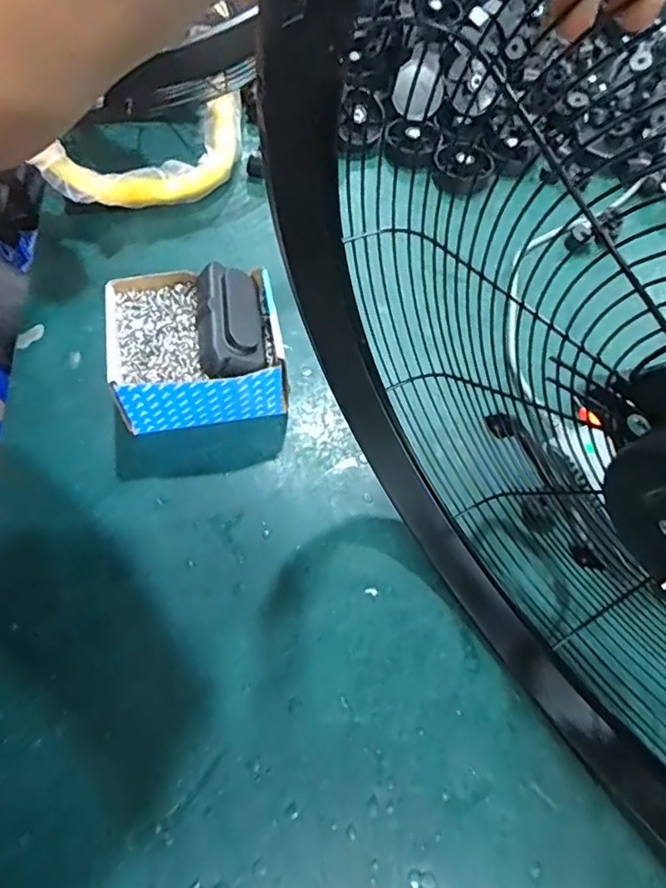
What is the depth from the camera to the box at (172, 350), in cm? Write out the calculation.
Opposite edges: (105, 354), (285, 354)
Real size across the line of sight ≈ 15.2 cm
Size in the image = 285 − 105 = 180 px
Focal length ≈ 540 px
Depth = focal length × real size ÷ size in the image = 540 × 15.2 ÷ 180 = 45.6 cm
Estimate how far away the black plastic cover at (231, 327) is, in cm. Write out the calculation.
Opposite edges: (215, 262), (225, 378)
Real size across the line of sight ≈ 9.2 cm
Size in the image = √((225 − 215)² + (378 − 262)²) = 116 px
Depth = focal length × real size ÷ size in the image = 540 × 9.2 ÷ 116 = 42.8 cm
